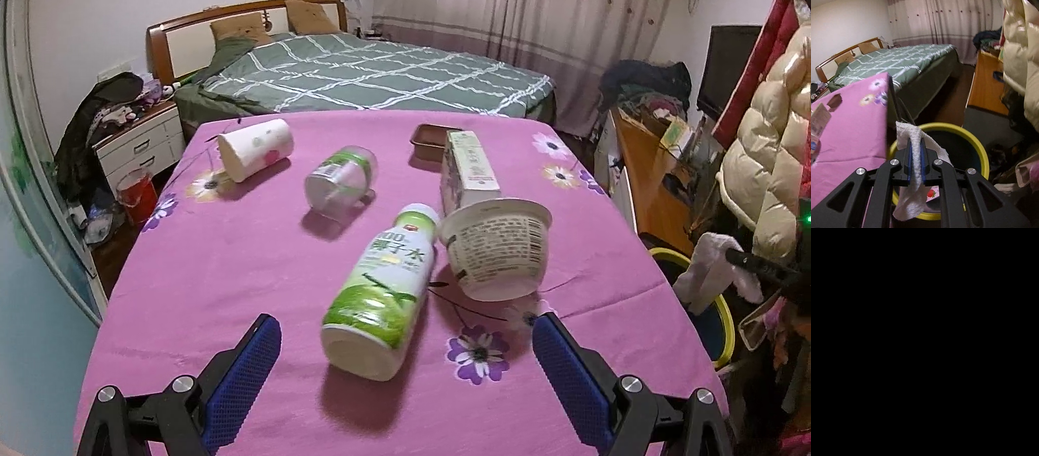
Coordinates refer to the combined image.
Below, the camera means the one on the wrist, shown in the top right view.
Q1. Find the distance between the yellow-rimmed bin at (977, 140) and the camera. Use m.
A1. 0.230 meters

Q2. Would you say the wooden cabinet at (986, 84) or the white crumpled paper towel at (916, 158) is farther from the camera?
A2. the wooden cabinet

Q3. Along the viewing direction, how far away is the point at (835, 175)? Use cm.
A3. 14.1 centimeters

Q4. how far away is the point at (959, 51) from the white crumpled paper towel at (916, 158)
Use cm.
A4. 283.7 centimeters

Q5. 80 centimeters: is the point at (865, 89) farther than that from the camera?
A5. no

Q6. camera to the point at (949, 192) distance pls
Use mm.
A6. 49 millimeters

